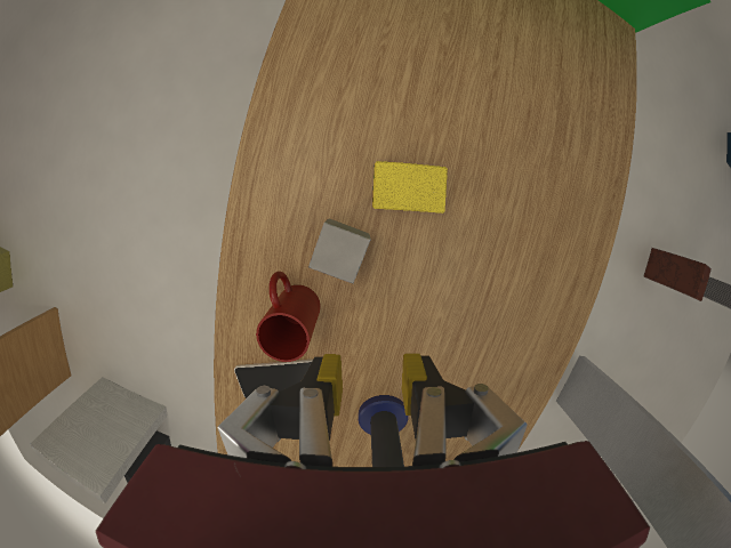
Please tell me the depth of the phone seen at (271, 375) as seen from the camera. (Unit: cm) The camera is separated from the phone seen at (271, 375) by 48.6 cm.
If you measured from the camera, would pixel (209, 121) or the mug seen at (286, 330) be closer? When pixel (209, 121) and the mug seen at (286, 330) are compared by distance to the camera, the closer is the mug seen at (286, 330).
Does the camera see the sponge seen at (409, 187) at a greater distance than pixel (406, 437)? No
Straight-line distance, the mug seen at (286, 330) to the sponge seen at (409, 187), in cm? The Euclidean distance from the mug seen at (286, 330) to the sponge seen at (409, 187) measures 26.7 cm.
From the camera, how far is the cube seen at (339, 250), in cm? Seen from the camera, the cube seen at (339, 250) lies at a depth of 37.9 cm.
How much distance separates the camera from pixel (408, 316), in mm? Seen from the camera, pixel (408, 316) lies at a depth of 471 mm.
